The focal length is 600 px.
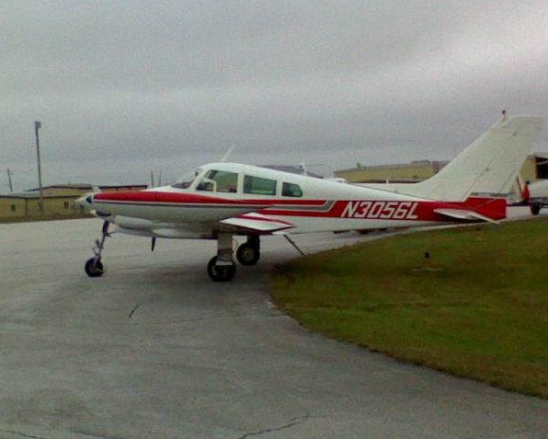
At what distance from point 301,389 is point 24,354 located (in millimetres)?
3334

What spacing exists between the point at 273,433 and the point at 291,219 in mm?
9063

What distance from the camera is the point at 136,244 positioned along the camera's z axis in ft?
74.5

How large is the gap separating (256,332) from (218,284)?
4.38 m

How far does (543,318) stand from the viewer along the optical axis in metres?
8.51

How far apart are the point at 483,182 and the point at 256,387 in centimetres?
946

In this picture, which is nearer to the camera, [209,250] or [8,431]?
[8,431]

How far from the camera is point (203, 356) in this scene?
6680 millimetres

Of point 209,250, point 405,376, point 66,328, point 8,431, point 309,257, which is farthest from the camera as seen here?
point 209,250

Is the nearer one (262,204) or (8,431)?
(8,431)

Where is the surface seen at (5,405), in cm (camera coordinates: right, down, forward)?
(-222, 153, 498)

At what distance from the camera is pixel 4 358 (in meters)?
6.64

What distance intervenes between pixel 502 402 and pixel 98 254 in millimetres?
10426

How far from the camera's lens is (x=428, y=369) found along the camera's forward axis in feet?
19.9

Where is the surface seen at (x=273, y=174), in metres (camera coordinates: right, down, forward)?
(-0.01, -1.01, 13.51)

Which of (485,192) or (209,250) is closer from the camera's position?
(485,192)

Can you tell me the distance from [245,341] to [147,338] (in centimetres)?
128

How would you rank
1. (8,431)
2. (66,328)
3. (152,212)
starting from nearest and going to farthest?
(8,431) → (66,328) → (152,212)

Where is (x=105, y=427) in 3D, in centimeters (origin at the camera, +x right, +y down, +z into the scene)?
(-126, 155, 450)

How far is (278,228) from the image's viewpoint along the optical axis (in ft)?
42.3

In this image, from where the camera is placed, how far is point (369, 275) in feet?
42.0

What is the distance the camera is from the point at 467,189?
13.4m

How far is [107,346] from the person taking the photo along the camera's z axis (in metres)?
7.14
